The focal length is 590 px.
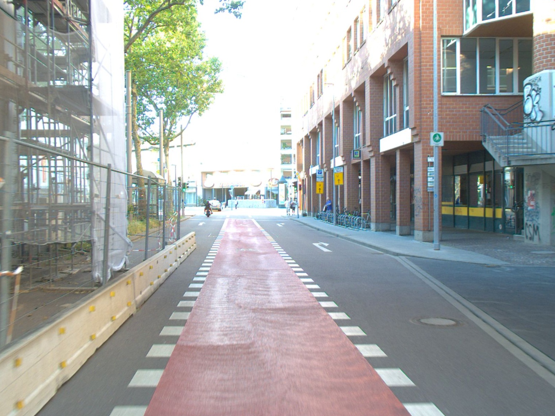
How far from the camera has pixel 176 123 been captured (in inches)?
2034

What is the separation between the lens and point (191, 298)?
9754 millimetres

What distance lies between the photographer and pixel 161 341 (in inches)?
266

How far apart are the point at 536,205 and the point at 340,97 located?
20.0 m

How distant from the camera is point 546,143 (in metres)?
18.5

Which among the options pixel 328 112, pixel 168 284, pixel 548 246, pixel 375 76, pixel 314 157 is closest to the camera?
pixel 168 284

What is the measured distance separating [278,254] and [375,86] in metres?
14.5

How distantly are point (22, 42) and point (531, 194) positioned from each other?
52.9 feet

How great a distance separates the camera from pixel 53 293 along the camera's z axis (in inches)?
397

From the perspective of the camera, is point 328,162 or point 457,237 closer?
point 457,237

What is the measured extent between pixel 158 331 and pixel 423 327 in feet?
10.9

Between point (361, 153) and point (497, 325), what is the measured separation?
26646 millimetres

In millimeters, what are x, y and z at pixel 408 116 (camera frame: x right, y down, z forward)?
(5756, -3835, 26079)

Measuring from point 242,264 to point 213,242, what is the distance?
7484 millimetres

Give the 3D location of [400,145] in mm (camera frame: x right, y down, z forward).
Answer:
(5426, -2638, 26073)

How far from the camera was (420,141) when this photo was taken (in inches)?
885

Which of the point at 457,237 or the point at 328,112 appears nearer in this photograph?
the point at 457,237

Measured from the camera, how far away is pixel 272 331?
24.0 feet

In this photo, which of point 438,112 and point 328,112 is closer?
point 438,112

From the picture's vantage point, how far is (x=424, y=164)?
22255 mm

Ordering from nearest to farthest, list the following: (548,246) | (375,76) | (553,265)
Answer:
1. (553,265)
2. (548,246)
3. (375,76)

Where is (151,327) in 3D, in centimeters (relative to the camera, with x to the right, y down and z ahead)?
(-161, 145, 752)

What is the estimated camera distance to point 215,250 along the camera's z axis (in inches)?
755
